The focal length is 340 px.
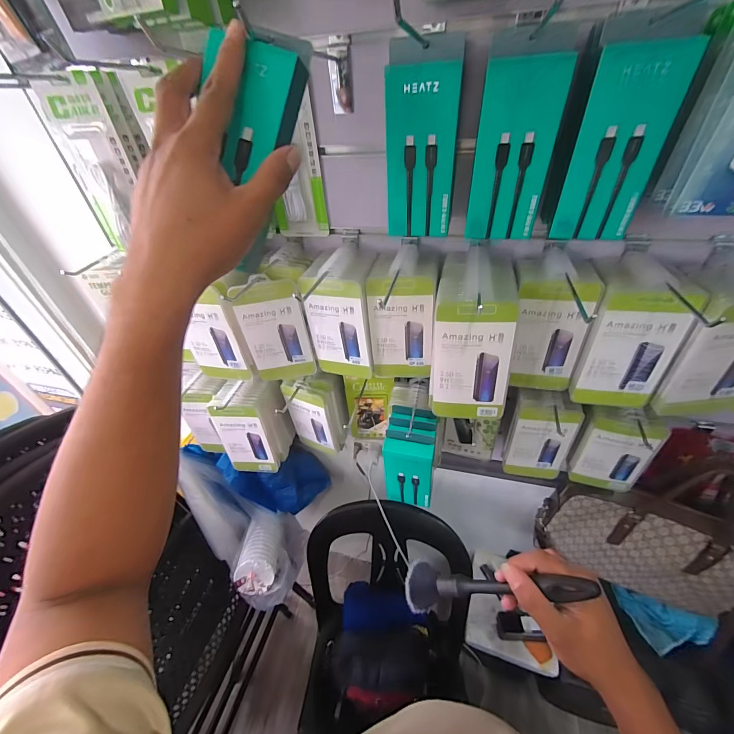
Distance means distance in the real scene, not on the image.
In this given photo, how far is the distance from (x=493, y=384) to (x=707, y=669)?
2.819 feet

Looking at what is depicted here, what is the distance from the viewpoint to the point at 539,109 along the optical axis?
0.305m

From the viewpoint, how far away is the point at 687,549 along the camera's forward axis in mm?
625

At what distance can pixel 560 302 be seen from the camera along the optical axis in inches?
16.49

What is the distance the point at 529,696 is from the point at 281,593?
922mm

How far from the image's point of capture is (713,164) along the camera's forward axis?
28.4cm

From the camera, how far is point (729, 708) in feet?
2.330

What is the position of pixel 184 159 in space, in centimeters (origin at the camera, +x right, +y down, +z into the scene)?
(-11.8, -13.4, 22.2)

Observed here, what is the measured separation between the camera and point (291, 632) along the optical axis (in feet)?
3.940

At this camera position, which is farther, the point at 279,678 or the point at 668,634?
the point at 279,678

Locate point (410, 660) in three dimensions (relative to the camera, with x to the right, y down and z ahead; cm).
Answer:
(9.4, 62.8, 73.6)

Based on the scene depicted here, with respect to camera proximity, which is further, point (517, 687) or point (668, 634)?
point (517, 687)

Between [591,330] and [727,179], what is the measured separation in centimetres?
17.7

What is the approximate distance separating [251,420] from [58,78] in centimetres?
47.6

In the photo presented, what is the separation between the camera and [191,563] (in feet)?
3.492

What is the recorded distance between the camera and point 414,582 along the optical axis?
1.412 ft

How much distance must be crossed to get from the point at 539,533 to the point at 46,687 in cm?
85.1

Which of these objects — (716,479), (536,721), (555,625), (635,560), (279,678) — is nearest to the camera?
(555,625)

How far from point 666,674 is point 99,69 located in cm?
139.3

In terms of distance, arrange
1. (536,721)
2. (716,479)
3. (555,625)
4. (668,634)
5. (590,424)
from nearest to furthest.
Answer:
1. (555,625)
2. (590,424)
3. (716,479)
4. (668,634)
5. (536,721)

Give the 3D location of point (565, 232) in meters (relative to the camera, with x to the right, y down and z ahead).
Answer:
(0.214, -0.145, 0.372)

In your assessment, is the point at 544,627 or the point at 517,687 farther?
the point at 517,687

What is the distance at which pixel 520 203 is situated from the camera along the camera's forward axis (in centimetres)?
36.3
